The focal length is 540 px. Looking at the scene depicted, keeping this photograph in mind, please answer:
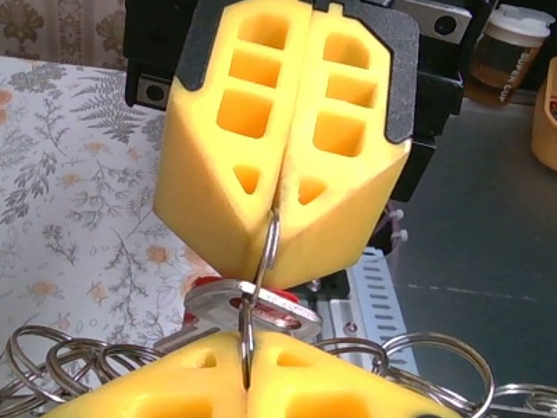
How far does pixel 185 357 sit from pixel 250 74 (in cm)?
6.2

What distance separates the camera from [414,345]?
0.50 m

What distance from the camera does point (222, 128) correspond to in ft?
0.37

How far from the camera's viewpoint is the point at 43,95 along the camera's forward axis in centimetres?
63.7

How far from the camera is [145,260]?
498 millimetres

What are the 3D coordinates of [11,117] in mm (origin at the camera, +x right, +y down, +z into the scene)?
(-309, -105, 596)

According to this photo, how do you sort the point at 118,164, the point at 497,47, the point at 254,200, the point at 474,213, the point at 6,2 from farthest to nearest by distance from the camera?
1. the point at 497,47
2. the point at 6,2
3. the point at 474,213
4. the point at 118,164
5. the point at 254,200

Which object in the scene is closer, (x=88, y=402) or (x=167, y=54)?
(x=88, y=402)

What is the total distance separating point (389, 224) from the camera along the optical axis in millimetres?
595

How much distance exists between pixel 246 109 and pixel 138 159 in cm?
50.5

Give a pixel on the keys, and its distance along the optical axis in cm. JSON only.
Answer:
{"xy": [222, 306], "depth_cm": 10.6}

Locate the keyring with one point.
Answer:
[265,260]

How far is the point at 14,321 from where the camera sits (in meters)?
0.43

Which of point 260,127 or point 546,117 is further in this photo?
point 546,117

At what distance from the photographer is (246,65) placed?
11.5cm

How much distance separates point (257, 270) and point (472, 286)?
19.91 inches

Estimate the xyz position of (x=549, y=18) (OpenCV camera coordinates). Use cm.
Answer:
(38.1, -26.9, 76.9)

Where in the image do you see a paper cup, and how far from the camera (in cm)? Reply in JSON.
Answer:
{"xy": [507, 56], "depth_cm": 77.6}

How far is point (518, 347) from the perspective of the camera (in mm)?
520

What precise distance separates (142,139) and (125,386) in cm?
57.0
